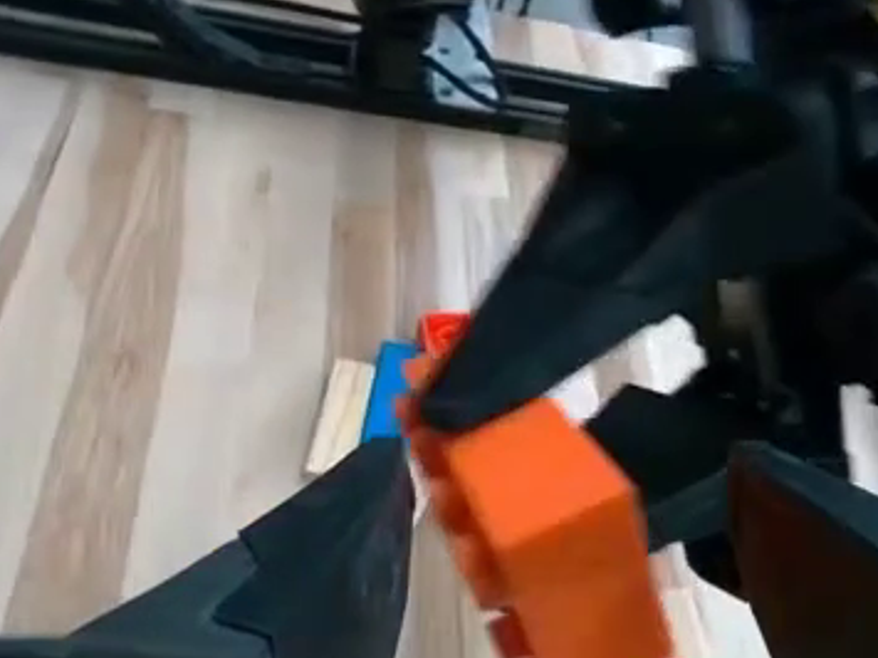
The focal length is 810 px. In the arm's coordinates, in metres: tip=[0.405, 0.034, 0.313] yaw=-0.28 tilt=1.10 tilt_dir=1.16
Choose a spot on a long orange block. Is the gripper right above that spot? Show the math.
Long orange block: pixel (530, 491)
Where the gripper would land: (584, 472)
Gap right in the image ≈ -0.007 m
Gap up in the image ≈ -0.003 m
Image right, in the arm's axes = (cos(yaw), sin(yaw)) = (cos(-0.28), sin(-0.28)) = (0.961, -0.276)
Image up, in the arm's axes = (-sin(yaw), cos(yaw)) = (0.276, 0.961)
Move = gap right · image right + gap up · image up = -0.007 · (0.961, -0.276) + (-0.003) · (0.276, 0.961) = (-0.008, -0.001) m
New position = tip + move = (0.405, 0.034) + (-0.008, -0.001) = (0.397, 0.033) m
Length of the move = √((-0.008)² + (-0.001)²) = 0.008 m
Lined up (within 0.02 m)? 0.008 < 0.02, so yes
